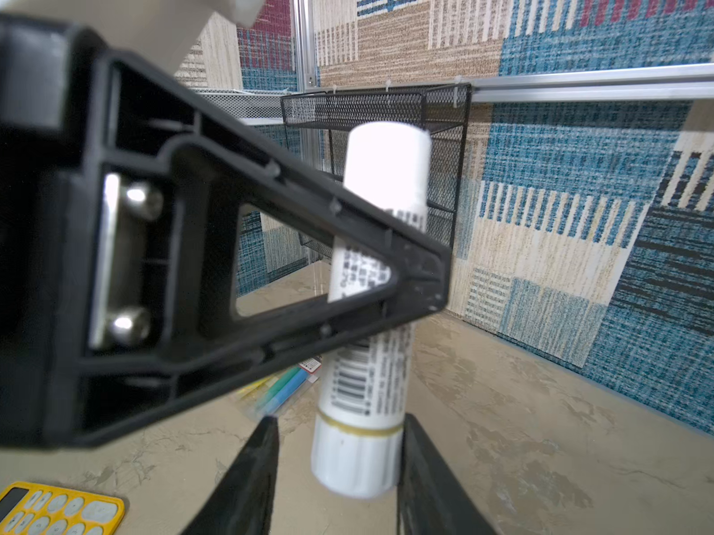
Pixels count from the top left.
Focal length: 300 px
Report the depth value at the white glue stick @ (383,175). Give it in m. -> about 0.078 meters
Report the depth value at the spot at (415,57). Give it in m. -> about 0.530 meters
Report the depth value at the spot at (432,306). Give it in m. -> about 0.074 meters
